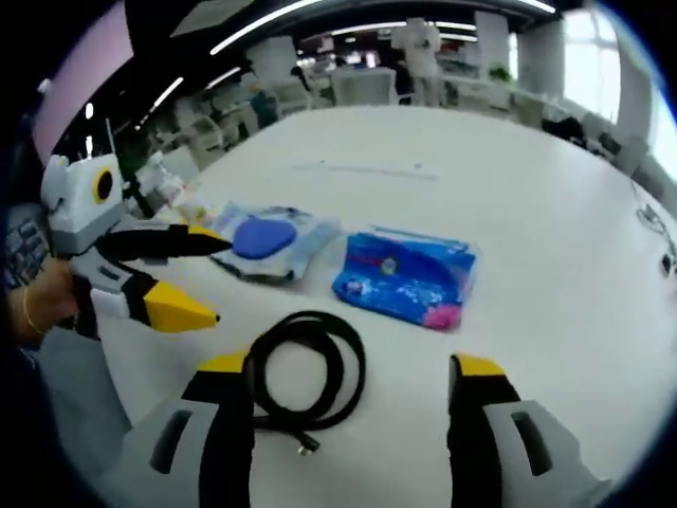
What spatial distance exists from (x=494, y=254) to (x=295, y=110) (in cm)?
315.9

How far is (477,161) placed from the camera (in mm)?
371

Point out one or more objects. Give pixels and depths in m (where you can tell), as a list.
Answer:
- cable (307, 372)
- packet (406, 276): 0.217 m

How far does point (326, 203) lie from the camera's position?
13.31 inches

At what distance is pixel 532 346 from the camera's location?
0.148 meters

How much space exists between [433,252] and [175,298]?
0.214m

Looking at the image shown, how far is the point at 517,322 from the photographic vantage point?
169 mm

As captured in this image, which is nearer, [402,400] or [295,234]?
[402,400]

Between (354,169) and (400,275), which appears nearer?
(400,275)

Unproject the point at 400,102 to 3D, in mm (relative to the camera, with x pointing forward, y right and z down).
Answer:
(1842, 521, -1586)

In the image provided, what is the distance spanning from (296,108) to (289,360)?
319.3 centimetres

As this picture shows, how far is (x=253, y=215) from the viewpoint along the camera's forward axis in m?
0.336

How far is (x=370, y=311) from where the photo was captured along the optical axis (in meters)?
0.210

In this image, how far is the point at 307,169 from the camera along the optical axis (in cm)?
43.2

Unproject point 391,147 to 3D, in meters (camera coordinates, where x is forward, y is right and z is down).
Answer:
(0.446, 0.094, -0.243)

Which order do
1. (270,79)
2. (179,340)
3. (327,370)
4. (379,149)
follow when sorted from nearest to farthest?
(327,370), (179,340), (379,149), (270,79)

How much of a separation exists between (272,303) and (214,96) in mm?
5592

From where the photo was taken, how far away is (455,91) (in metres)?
1.868
